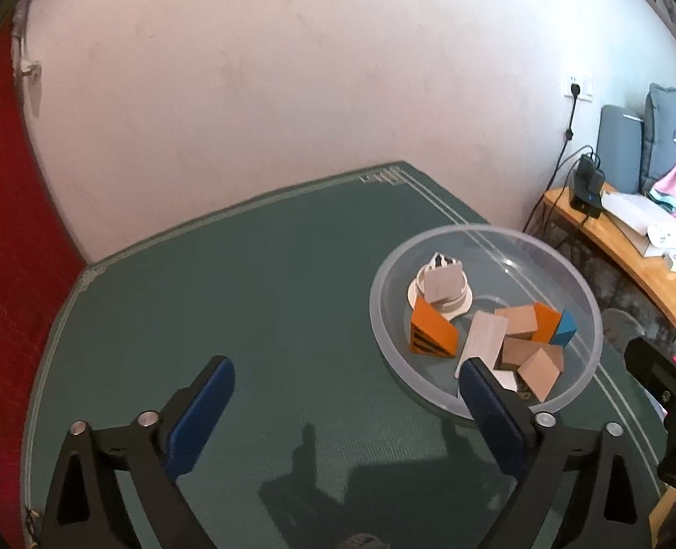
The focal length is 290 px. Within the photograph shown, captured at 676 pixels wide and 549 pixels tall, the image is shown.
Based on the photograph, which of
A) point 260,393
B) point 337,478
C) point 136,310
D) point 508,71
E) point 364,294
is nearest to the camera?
point 337,478

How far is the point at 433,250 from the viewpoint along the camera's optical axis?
0.30 meters

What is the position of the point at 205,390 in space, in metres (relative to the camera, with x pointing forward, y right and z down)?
(0.082, -0.044, 0.038)

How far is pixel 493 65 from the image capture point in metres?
0.43

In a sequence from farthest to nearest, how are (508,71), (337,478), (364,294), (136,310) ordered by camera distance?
1. (508,71)
2. (136,310)
3. (364,294)
4. (337,478)

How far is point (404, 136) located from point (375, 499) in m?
0.58

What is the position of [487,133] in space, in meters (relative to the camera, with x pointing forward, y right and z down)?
(0.539, 0.346, -0.331)

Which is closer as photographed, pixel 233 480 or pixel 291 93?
pixel 233 480

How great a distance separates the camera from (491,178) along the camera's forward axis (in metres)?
0.61

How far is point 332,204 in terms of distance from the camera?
1.469 feet

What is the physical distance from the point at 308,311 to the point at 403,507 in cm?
20.4

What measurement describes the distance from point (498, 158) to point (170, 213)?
2.519 feet

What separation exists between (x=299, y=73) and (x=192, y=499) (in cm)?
59.9

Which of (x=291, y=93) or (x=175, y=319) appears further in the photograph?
(x=291, y=93)

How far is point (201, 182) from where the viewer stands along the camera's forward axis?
49.7 centimetres

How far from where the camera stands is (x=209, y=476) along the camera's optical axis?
0.17m

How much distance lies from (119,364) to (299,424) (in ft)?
0.82

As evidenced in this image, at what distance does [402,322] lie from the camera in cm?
25.5

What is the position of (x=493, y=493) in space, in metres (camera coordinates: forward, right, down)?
(0.132, 0.108, 0.152)

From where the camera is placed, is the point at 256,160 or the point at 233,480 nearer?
the point at 233,480

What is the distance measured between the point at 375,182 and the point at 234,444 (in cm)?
44.7

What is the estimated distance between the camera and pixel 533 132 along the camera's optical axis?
54.7cm

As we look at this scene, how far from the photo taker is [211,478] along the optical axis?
168 millimetres
